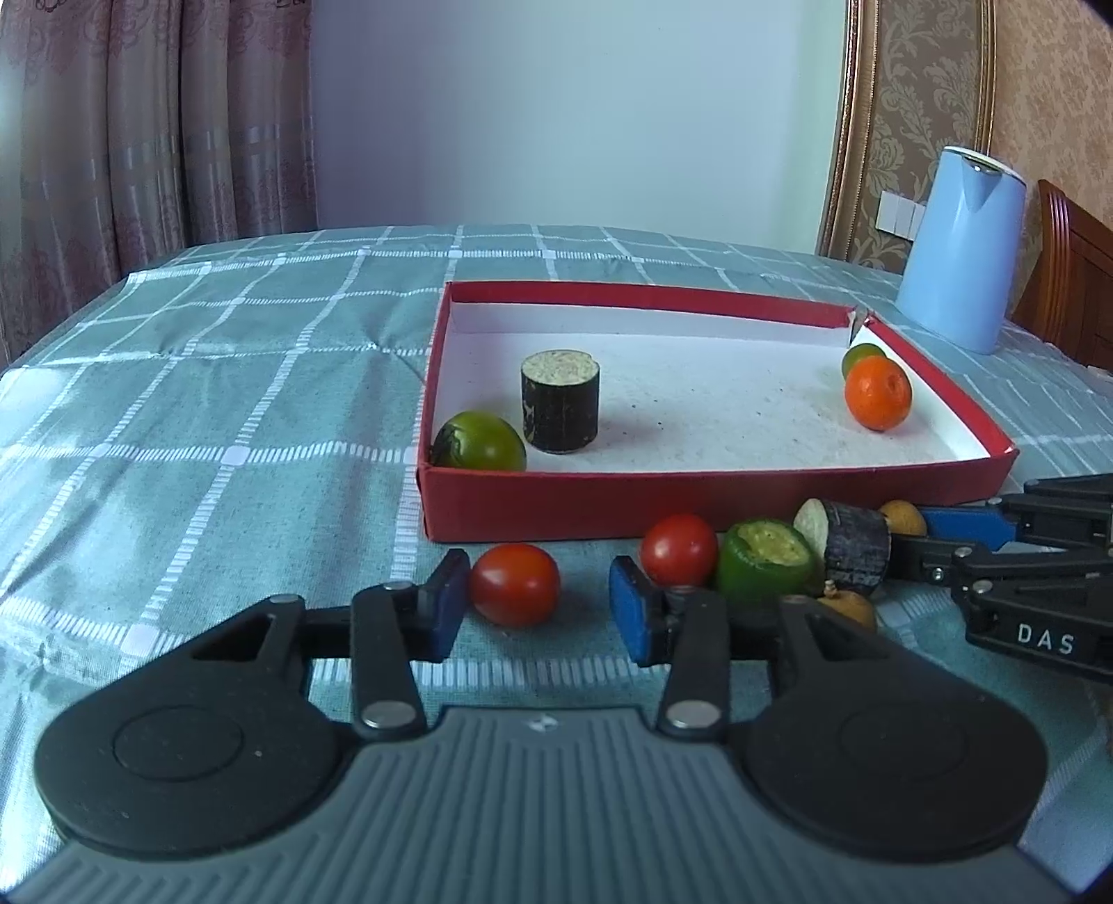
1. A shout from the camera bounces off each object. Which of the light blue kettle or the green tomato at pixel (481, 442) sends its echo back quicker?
the green tomato
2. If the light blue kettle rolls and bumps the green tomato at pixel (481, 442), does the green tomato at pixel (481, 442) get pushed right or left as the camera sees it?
left
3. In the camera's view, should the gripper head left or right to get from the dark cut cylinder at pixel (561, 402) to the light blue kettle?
right
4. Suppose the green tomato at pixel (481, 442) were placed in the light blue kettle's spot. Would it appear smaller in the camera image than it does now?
yes
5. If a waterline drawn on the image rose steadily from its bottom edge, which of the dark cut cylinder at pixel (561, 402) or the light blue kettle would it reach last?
the light blue kettle
